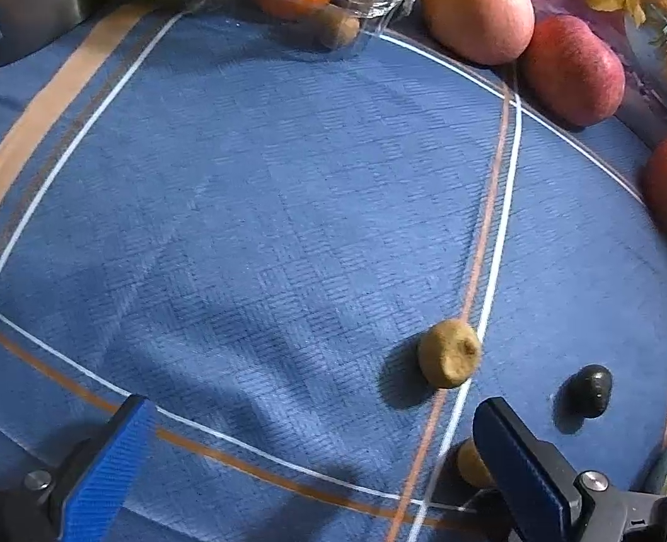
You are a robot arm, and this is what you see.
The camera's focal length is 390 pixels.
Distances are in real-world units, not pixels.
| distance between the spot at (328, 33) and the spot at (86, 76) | 12.9 centimetres |
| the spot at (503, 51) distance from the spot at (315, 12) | 11.6 centimetres |
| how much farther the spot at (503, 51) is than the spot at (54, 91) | 4.9 centimetres |
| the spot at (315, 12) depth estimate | 16.8 centimetres |
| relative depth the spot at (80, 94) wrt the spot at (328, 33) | -2.7 centimetres |
